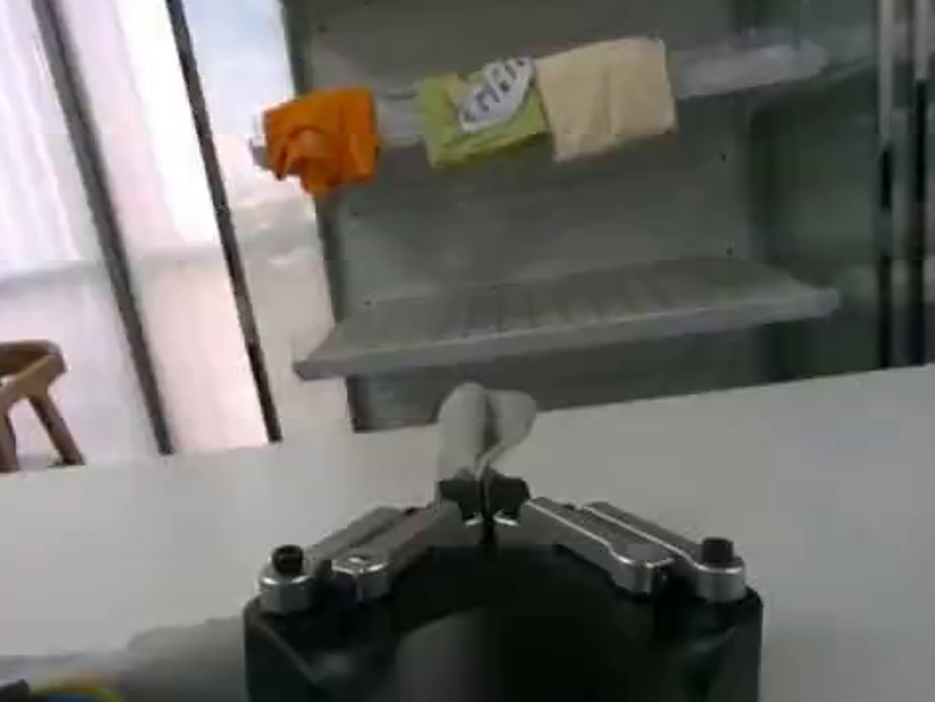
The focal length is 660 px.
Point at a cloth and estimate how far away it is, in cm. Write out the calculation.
Location: (604, 85)
Edges: (545, 110), (668, 81)
Apparent size = sqrt((668 - 545)^2 + (110 - 81)^2) = 126 px
Physical size ≈ 18.7 cm
Distance = focal length * physical size / apparent size = 660 * 18.7 / 126 = 98.0 cm
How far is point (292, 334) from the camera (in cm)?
118.1
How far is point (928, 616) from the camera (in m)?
0.267
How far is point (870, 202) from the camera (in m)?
0.915
